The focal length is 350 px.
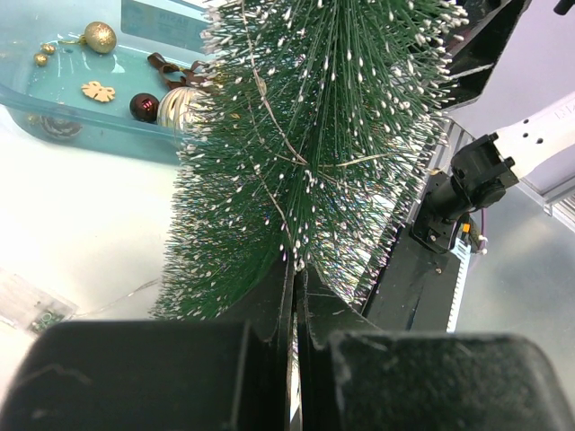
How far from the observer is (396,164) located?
0.421 feet

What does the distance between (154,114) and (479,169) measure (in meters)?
0.453

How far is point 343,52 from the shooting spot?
10.9cm

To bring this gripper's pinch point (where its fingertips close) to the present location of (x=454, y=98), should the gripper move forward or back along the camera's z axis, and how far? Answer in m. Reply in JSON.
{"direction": "forward", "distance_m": 0.067}

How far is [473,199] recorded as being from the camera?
52.7 centimetres

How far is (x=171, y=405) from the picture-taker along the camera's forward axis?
29mm

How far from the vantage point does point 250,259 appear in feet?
0.477

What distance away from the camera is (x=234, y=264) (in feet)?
0.489

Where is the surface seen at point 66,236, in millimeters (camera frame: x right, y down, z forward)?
(-225, 20, 347)

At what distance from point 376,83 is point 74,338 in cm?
11.0

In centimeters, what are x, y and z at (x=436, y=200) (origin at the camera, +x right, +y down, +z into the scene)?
(24.1, -2.6, 58.5)

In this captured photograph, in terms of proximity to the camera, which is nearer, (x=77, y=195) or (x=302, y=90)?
(x=302, y=90)

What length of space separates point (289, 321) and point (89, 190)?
375mm

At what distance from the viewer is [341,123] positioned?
4.65 inches

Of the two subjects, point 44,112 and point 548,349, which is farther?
point 548,349

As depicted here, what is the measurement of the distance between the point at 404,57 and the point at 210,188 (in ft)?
0.284

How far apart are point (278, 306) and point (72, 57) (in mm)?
521

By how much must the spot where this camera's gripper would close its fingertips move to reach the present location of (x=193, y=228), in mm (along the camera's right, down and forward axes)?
(-44, -14, 4)

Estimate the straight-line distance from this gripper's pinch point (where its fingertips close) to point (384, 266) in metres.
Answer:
0.384

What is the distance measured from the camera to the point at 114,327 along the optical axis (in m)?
0.034

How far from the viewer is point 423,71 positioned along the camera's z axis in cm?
11.9

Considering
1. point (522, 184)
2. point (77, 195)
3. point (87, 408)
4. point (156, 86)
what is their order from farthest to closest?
point (522, 184)
point (156, 86)
point (77, 195)
point (87, 408)

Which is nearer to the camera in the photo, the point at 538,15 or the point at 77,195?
the point at 77,195

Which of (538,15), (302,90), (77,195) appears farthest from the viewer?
(538,15)

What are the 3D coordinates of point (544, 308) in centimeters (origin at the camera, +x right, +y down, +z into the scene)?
(44.0, 16.1, 60.4)

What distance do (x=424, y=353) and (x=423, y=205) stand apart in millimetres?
606

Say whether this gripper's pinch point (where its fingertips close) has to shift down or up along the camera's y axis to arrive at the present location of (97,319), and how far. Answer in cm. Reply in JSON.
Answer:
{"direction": "down", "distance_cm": 7.8}
